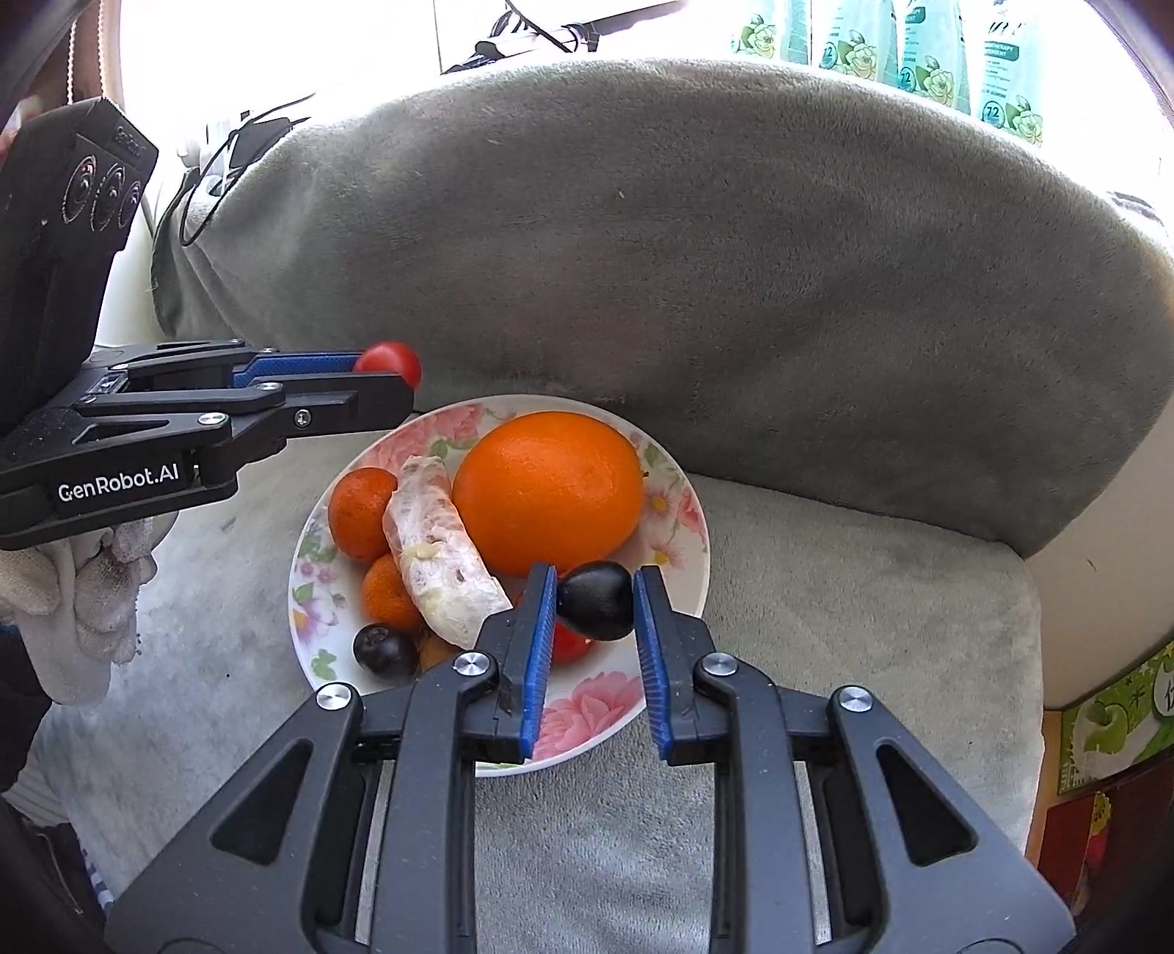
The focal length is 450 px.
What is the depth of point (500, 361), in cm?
23.0
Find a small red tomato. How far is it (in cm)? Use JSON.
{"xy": [385, 356], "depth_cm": 14.0}
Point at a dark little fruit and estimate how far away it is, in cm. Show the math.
Location: (596, 591)
Opposite edges: (595, 561), (595, 640)
Span in pixels = 640 - 561 = 79 px
Actual span: about 2.2 cm
Distance from the camera = focal length * actual span / span in pixels = 450 * 2.2 / 79 = 12.5 cm
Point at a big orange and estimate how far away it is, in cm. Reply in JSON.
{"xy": [552, 488], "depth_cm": 15.1}
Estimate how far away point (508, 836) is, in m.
0.118
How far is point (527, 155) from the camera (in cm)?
13.9
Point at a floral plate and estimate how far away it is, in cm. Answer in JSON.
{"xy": [596, 693], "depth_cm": 13.7}
